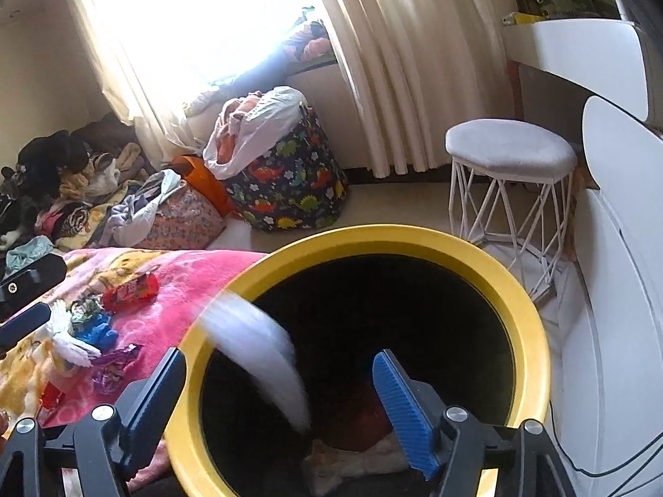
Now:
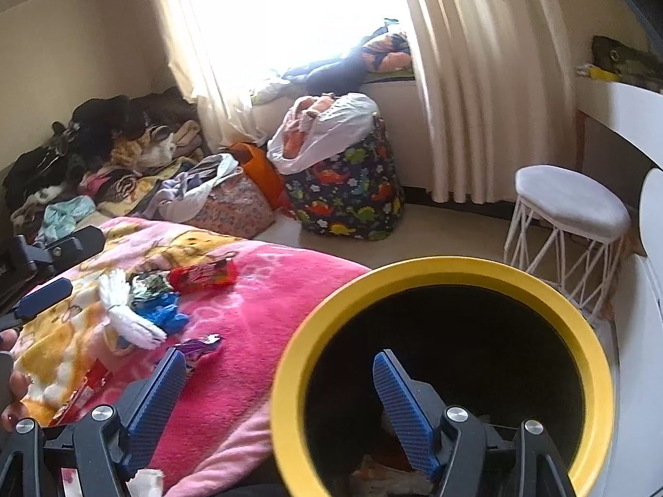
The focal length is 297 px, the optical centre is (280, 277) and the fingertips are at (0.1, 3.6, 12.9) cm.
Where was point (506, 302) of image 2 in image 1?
[425, 266]
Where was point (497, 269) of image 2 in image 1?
[414, 233]
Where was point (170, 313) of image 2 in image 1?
[102, 331]
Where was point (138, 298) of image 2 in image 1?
[76, 323]
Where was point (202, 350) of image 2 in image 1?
[126, 359]
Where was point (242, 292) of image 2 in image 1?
[162, 301]
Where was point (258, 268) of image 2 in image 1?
[176, 275]
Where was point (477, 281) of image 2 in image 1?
[388, 248]
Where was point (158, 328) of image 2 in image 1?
[92, 346]
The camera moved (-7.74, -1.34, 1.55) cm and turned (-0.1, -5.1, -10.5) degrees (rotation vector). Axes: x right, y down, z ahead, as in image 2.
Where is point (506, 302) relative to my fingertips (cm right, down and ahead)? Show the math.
In image 1: (425, 266)
Lens distortion: too large to triangulate
Estimated depth ≈ 22.3 cm
Right of the camera ≈ 21.8 cm
Down from the camera ≈ 2.4 cm
Offset = (right, down, depth) - fingertips = (21.8, 2.4, 22.3) - (0.1, 3.6, 12.9) = (21.7, -1.2, 9.4) cm
Is that point where the fingertips would close? no
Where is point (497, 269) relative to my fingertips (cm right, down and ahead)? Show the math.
In image 1: (414, 233)
Lens distortion: too large to triangulate
Estimated depth ≈ 23.0 cm
Right of the camera ≈ 21.1 cm
Down from the camera ≈ -0.7 cm
Offset = (right, down, depth) - fingertips = (21.1, -0.7, 23.0) - (0.1, 3.6, 12.9) = (21.0, -4.3, 10.1) cm
Is that point where the fingertips would close? no
